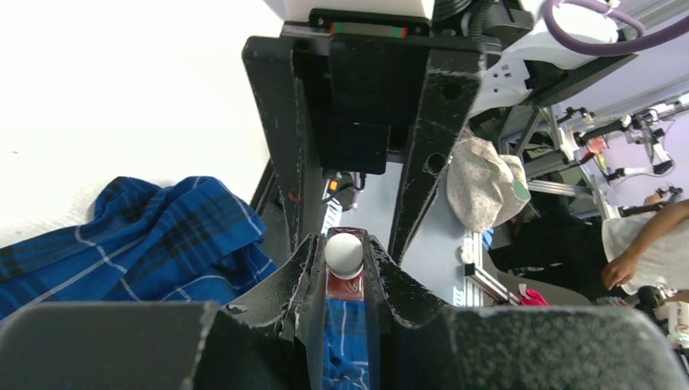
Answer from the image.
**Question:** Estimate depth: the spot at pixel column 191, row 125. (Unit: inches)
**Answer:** Its depth is about 17.0 inches.

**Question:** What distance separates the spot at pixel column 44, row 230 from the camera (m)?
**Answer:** Close to 0.302 metres.

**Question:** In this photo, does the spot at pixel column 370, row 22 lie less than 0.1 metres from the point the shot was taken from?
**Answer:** no

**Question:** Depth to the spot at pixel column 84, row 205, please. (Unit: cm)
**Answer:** Looks like 32.7 centimetres.

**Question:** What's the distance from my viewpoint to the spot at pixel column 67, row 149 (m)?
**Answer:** Around 0.332 metres.

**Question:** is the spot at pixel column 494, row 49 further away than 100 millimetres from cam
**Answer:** yes

